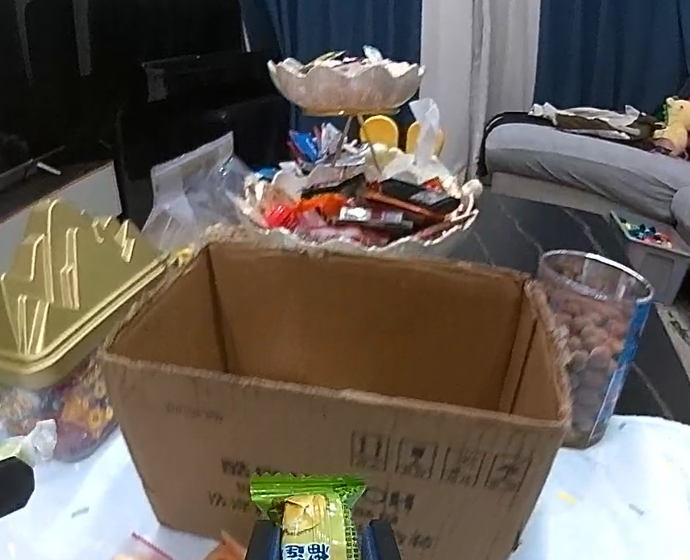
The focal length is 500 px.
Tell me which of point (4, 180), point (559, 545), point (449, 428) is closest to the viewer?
point (449, 428)

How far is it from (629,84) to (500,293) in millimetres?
2560

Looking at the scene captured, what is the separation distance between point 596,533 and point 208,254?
0.350 meters

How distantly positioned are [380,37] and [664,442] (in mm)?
2421

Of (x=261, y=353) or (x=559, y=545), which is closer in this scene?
(x=559, y=545)

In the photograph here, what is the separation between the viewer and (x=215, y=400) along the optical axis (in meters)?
0.221

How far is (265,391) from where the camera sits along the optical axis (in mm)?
211

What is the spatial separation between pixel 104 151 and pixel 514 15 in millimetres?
2027

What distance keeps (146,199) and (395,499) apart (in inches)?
75.69

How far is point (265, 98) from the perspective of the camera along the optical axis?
7.782 feet

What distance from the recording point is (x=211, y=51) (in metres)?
2.424

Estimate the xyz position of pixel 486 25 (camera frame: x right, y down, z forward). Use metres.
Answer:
(0.700, -1.322, 2.212)

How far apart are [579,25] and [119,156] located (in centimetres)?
220.0

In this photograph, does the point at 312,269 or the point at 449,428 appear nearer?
the point at 449,428

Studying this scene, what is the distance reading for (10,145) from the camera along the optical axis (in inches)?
56.38

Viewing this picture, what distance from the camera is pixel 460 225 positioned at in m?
0.541

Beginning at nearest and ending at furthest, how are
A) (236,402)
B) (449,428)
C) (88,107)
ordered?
1. (449,428)
2. (236,402)
3. (88,107)

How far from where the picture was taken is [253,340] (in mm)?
384

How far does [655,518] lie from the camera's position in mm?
298

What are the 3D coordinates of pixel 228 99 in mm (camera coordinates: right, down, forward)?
(-509, -849, 2141)

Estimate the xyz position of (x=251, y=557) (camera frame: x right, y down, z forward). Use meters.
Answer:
(-0.020, 0.057, 0.091)

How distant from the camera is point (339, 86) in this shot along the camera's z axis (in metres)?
0.551

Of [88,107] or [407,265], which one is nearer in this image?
[407,265]
